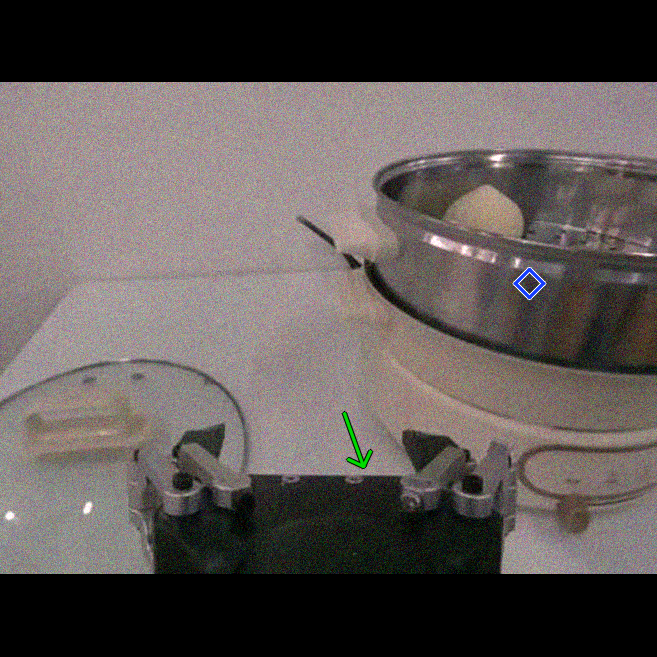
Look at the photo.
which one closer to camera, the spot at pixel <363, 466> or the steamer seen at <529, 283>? The steamer seen at <529, 283>
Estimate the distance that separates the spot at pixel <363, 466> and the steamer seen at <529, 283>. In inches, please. 9 inches
